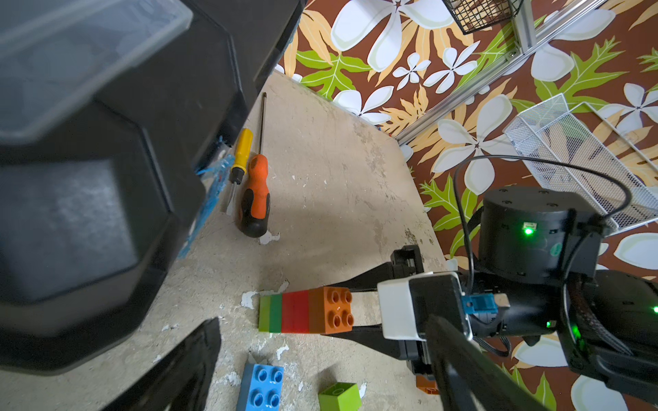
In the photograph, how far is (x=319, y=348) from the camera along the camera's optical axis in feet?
0.90

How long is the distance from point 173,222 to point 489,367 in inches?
4.20

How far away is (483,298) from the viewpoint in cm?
13.5

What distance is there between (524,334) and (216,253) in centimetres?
29.5

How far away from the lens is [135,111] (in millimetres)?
65

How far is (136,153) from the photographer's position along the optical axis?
0.06 metres

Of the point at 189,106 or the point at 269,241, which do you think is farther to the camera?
the point at 269,241

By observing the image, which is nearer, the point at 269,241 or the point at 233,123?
the point at 233,123

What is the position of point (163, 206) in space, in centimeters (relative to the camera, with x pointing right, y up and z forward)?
(-5.0, -0.1, 7.1)

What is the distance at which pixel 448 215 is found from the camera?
715 millimetres

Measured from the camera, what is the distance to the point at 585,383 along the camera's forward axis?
1.580 feet

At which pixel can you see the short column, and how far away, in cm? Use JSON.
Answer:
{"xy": [288, 312], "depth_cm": 20.9}

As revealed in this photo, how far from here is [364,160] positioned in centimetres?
55.7

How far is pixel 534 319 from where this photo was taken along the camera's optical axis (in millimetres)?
193

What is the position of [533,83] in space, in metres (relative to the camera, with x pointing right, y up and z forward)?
(0.540, 0.288, 0.600)

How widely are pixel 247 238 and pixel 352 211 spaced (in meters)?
0.22

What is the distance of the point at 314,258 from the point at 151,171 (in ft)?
0.90

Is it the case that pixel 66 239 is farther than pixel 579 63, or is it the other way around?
pixel 579 63
